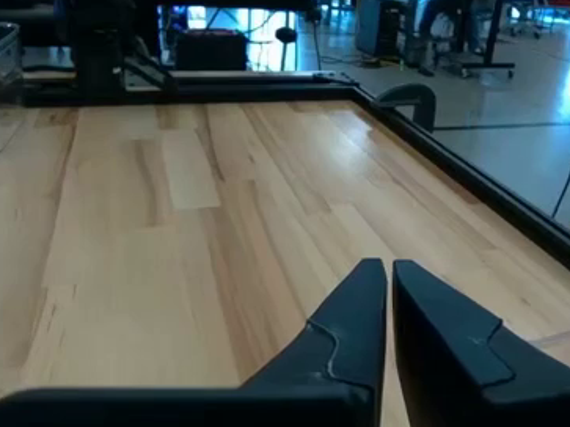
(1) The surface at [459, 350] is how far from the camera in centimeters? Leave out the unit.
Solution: 6
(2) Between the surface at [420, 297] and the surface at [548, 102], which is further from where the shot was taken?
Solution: surface at [548, 102]
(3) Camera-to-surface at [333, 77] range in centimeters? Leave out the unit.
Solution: 82
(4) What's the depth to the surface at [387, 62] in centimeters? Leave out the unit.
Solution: 471
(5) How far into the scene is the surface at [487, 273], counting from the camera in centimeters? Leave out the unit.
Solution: 38
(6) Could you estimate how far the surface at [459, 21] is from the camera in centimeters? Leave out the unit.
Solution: 444
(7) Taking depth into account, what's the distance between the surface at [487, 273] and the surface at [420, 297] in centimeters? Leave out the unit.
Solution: 33
